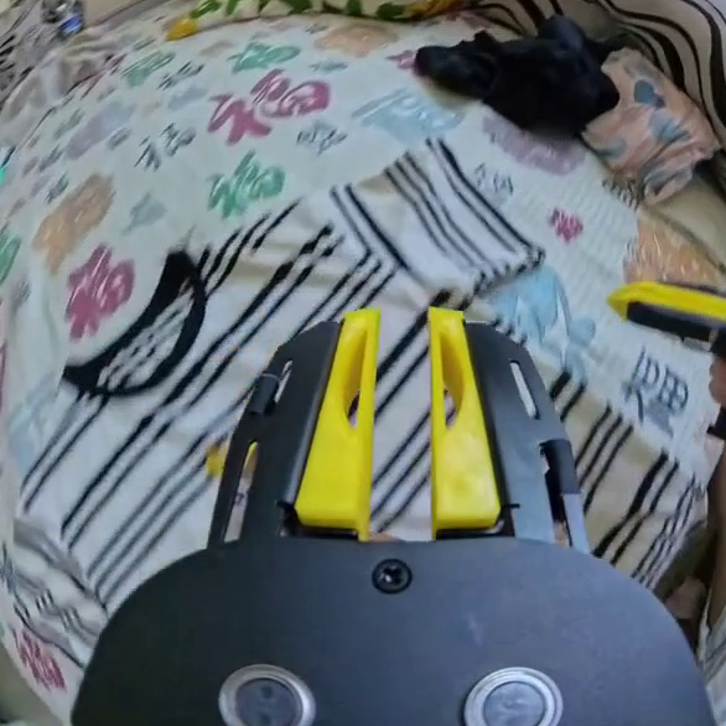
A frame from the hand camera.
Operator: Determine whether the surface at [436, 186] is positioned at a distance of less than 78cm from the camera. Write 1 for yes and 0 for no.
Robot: 1
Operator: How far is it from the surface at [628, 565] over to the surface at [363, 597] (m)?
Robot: 0.43m
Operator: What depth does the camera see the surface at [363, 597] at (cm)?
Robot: 5cm
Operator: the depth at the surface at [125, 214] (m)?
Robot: 0.46m
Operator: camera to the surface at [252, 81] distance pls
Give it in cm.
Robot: 54cm
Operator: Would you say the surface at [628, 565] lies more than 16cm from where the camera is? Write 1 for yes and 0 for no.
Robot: 1
